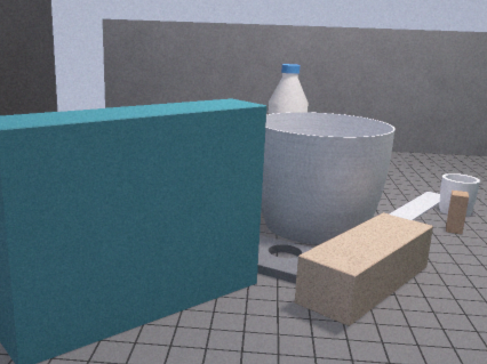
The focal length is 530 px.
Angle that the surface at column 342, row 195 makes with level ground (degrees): 83
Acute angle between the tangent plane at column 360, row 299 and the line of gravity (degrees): 0
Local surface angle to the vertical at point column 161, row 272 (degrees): 0
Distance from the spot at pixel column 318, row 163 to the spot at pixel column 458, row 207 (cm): 23.0
